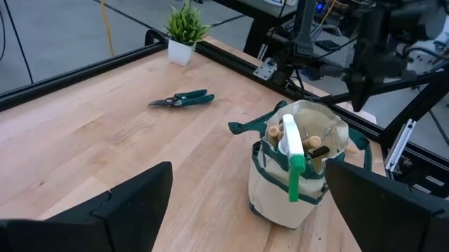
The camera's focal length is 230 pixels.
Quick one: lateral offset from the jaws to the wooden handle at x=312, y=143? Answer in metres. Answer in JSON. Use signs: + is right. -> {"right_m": 0.115}
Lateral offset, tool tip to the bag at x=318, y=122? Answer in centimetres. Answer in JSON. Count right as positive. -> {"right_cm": 16.7}
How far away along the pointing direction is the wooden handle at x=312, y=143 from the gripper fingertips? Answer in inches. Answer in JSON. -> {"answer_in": 8.2}
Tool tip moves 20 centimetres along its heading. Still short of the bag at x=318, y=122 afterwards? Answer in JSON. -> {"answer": true}
